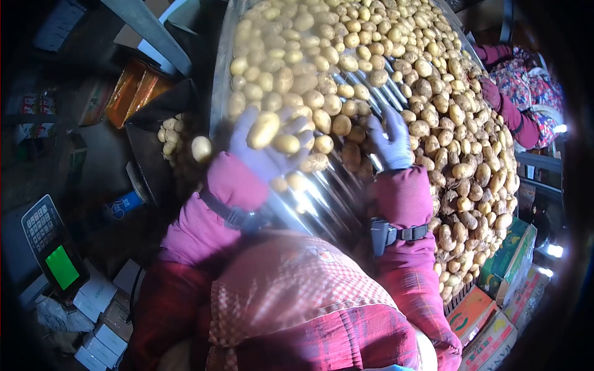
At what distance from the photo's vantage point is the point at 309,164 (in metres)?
0.37

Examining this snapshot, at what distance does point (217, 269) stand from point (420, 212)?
1.089ft

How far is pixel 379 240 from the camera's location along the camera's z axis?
0.934 feet

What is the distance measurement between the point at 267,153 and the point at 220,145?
10.6 centimetres

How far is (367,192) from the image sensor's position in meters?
0.42

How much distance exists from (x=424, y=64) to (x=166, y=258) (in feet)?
2.23

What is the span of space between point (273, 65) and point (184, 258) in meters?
0.37

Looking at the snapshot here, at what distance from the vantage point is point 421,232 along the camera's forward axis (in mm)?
253

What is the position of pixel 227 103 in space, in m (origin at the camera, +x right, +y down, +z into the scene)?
(-0.116, -0.156, 0.337)

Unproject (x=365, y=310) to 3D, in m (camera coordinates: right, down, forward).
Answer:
(0.063, 0.101, 0.118)

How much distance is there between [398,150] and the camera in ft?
0.88

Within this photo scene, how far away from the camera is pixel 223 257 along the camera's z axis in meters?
0.26

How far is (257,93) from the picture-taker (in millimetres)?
343

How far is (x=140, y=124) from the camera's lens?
47.5cm

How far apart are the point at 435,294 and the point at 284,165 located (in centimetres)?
31.2

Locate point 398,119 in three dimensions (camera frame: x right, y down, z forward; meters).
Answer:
(0.200, -0.115, 0.283)

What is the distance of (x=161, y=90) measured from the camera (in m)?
0.72

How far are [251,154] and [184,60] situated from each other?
470mm
